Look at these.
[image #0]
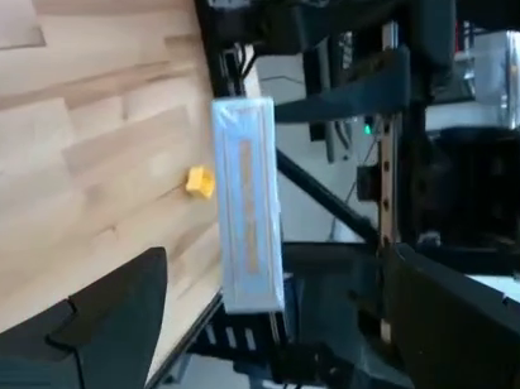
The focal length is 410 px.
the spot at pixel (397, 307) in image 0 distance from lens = 0.097 m
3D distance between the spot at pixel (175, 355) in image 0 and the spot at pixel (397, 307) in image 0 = 0.456 m
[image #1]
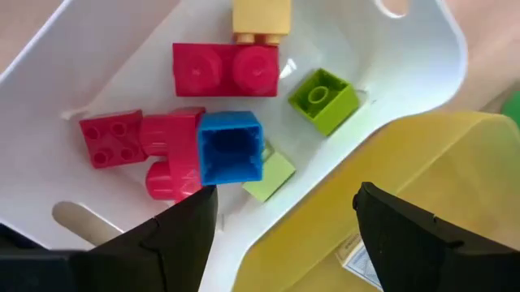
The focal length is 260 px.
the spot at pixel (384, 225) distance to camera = 0.084 m
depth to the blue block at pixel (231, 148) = 0.156 m
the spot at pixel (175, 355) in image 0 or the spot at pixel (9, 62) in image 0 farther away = the spot at pixel (175, 355) in image 0
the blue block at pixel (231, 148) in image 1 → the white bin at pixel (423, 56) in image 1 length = 0.114 m
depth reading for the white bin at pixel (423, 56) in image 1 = 0.134 m
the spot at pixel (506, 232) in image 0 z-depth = 0.177 m
